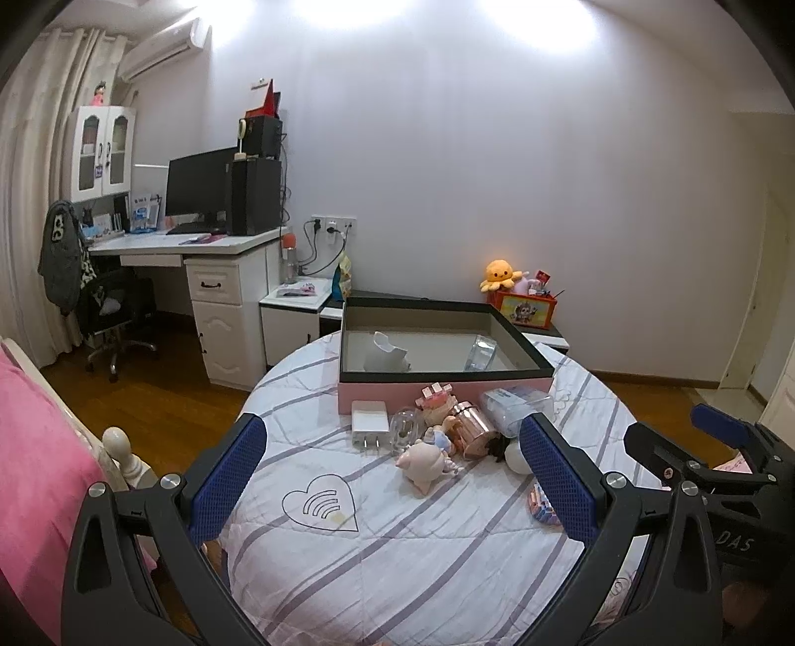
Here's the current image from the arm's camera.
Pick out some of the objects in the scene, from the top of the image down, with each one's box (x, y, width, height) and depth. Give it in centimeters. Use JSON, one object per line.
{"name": "black speaker", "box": [242, 116, 40, 44], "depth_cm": 112.3}
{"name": "black computer monitor", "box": [165, 148, 72, 84], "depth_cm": 133.4}
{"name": "black speaker", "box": [226, 157, 55, 79], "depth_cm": 119.6}
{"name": "orange octopus plush", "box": [480, 259, 43, 33], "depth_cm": 138.7}
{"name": "pink plush toy", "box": [510, 271, 20, 24], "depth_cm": 138.0}
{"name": "pink open box", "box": [338, 297, 216, 117], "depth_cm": 54.0}
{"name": "clear plastic package", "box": [464, 334, 33, 38], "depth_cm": 40.5}
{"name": "clear plastic package", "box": [480, 385, 74, 53], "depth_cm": 28.1}
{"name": "white power adapter", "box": [351, 401, 40, 49], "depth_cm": 30.8}
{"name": "rose gold cup", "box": [451, 402, 47, 57], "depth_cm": 29.3}
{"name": "pink plush toy", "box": [396, 439, 60, 56], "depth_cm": 25.7}
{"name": "white ball", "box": [505, 439, 27, 36], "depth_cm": 26.8}

